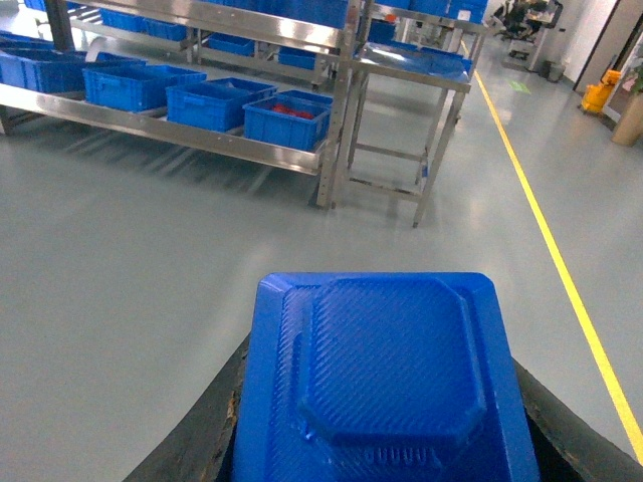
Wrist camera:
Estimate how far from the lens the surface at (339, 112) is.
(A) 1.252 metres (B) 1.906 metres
(B) 1.906 metres
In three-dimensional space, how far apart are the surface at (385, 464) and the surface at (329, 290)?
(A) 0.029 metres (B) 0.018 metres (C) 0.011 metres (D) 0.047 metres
(A) 0.029 metres
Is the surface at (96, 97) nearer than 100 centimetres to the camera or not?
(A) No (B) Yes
(A) No
